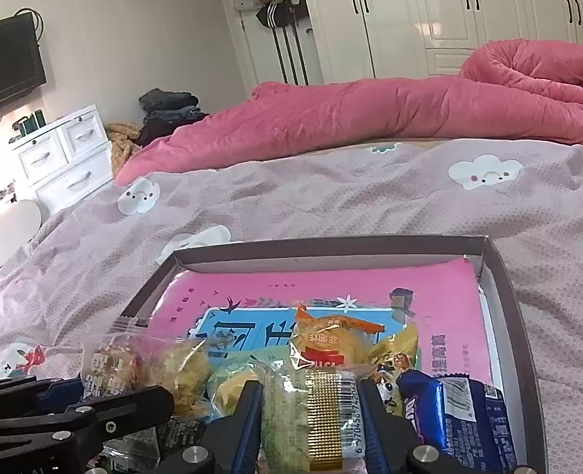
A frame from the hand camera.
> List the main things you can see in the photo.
There is a grey-rimmed tray of wrapped snacks on a bed, a pink duvet, a white drawer unit, a screen, white cupboards and a black gripper.
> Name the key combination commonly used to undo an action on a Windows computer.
Ctrl + Z
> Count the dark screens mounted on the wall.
One
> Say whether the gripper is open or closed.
The gripper is partly open, with its fingers on either side of a clear-wrapped packet.
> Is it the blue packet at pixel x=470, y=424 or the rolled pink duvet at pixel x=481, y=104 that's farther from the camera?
The rolled pink duvet.
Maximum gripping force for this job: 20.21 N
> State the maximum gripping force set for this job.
20.21 N
